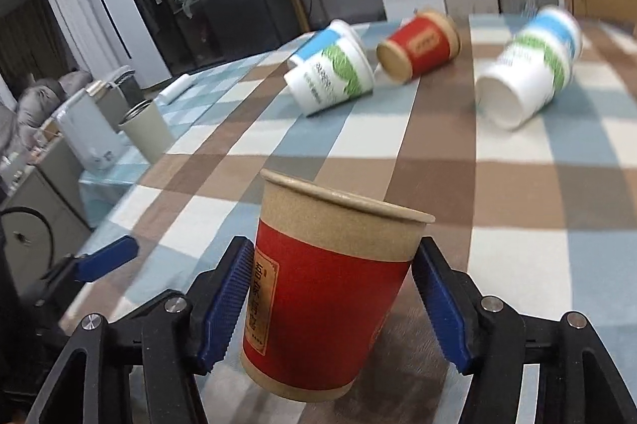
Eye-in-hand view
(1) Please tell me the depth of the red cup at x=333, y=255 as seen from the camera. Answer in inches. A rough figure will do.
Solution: I'd estimate 4in.
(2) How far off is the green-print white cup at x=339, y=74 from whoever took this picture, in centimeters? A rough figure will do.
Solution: The green-print white cup at x=339, y=74 sits about 31cm away.
